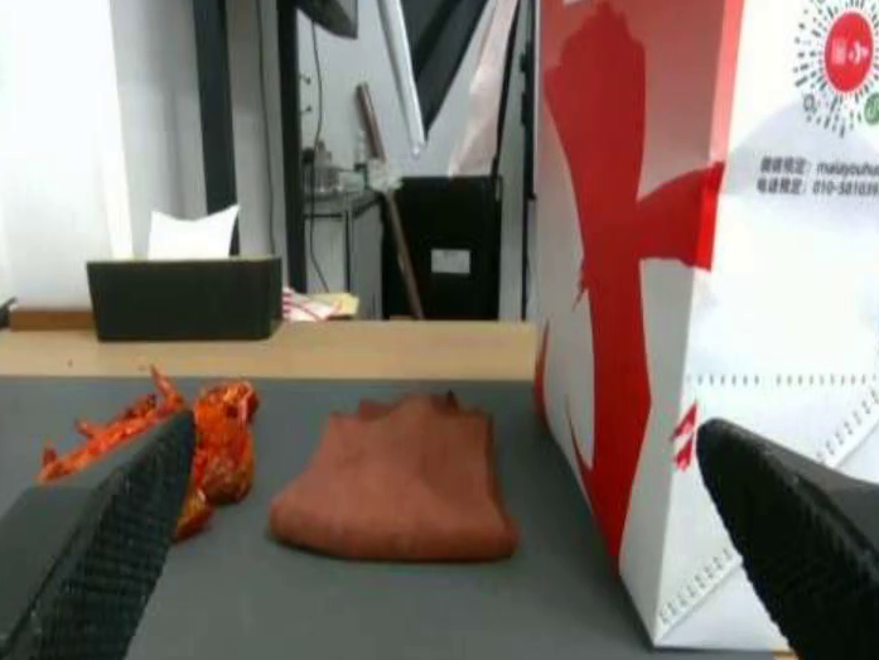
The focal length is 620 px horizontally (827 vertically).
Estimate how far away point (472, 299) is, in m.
2.861
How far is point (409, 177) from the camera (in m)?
2.784
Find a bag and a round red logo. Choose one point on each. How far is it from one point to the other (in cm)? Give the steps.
Bag: pixel (781, 264), depth ~ 24.7 cm
Round red logo: pixel (849, 38), depth ~ 22.6 cm
Offset in the image plane ~ 6.0 cm
Depth offset = 24.7 - 22.6 = 2.1 cm
Distance = sqrt(offset in the image plane**2 + depth offset**2) = sqrt(6.0**2 + 2.1**2) = 6.4 cm
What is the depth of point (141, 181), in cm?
91.0
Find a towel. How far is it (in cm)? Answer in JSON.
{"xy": [395, 482], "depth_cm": 38.7}
